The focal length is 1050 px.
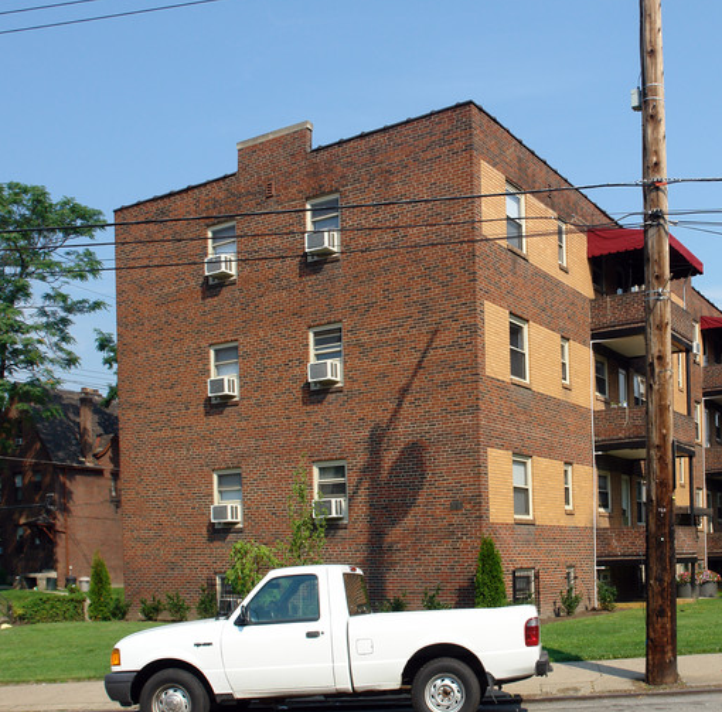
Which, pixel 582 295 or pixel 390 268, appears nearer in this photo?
pixel 390 268

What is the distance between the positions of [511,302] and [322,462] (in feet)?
18.9

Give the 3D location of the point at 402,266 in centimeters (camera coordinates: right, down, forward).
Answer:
(94, -201, 2371)

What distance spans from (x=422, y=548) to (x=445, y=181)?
805cm

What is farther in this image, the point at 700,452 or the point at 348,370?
the point at 700,452

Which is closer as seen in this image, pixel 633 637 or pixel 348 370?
pixel 633 637

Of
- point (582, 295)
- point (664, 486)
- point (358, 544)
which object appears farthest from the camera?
point (582, 295)

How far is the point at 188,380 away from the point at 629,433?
38.1 feet

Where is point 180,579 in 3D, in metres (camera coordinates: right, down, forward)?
(-4.60, 5.70, 26.99)

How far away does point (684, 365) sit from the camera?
1398 inches

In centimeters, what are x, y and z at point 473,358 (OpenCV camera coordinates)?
(239, 6, 2227)

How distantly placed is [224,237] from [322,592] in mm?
17247

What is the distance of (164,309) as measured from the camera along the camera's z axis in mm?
28375

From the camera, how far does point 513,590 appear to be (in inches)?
895

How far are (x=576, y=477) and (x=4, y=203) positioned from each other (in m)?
27.3

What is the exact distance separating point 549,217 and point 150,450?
39.8ft

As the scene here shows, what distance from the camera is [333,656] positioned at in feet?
36.9

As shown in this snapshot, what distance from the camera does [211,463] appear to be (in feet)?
87.8

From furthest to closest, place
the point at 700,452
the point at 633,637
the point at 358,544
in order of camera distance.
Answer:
the point at 700,452
the point at 358,544
the point at 633,637

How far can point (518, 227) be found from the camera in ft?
81.5

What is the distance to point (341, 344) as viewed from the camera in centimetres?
2468

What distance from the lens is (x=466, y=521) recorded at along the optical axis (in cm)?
2196

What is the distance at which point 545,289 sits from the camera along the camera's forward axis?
26.0 metres
